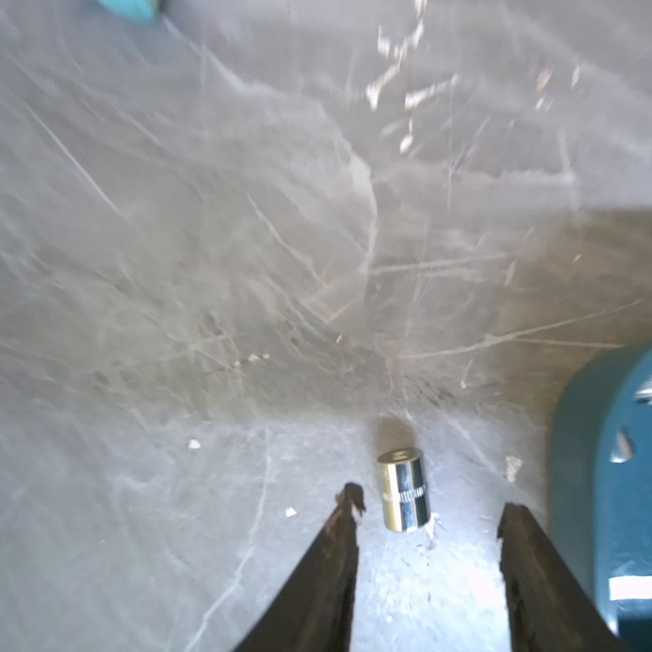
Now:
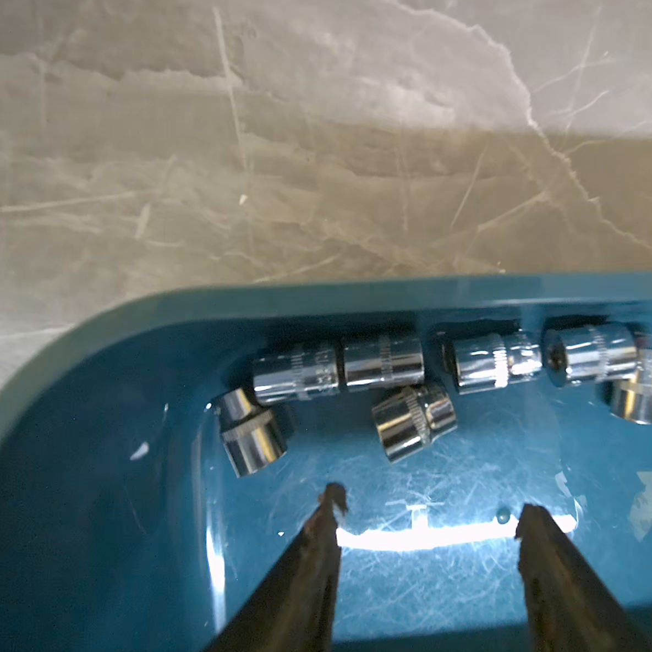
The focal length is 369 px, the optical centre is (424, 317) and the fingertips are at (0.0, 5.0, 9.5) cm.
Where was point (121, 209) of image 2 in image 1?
[496, 264]
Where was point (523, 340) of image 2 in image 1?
out of view
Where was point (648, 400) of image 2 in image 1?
out of view
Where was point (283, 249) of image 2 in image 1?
[606, 293]
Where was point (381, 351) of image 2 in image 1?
out of view
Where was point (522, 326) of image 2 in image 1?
out of view
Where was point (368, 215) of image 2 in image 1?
out of view
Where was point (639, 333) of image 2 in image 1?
out of view
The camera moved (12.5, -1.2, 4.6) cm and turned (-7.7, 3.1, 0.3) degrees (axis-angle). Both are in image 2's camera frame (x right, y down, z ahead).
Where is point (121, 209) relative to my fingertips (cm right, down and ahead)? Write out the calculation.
Same point in image 1: (496, 264)
Lens distortion: small
Without the rotation = (496, 264) rotated by (7.7, -3.1, -0.3) degrees = (477, 212)
Shift in x = 477 - 121 = 356 px
Pixels from centre = 477 - 424 = 53 px
Depth = (focal length * move right - pixels from centre * move ahead) / shift = (369 * 12.5 - 53 * 4.6) / 356 = (4612.5 - 243.8) / 356 = 4368.7 / 356 = 12.3 cm
Right of the camera: about -10.1 cm
Down from the camera: about -3.4 cm
Offset = (right, down, depth) - fingertips = (-10.1, -3.4, 12.3) - (0.0, 5.0, 9.5) = (-10.1, -8.4, 2.8) cm
Is that point where the fingertips would close? no
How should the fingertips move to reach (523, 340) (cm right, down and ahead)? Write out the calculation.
Same point in image 1: out of view, so can't triangulate
Depth: about 12.3 cm
Right of the camera = (x - centre x) * depth / focal length = (523 - 424) * 12.3 / 369 = 3.3 cm
Down from the camera = (y - centre y) * depth / focal length = (340 - 317) * 12.3 / 369 = 0.8 cm
Offset = (right, down, depth) - fingertips = (3.3, 0.8, 12.3) - (0.0, 5.0, 9.5) = (3.3, -4.2, 2.8) cm
Is that point where the fingertips would close? no
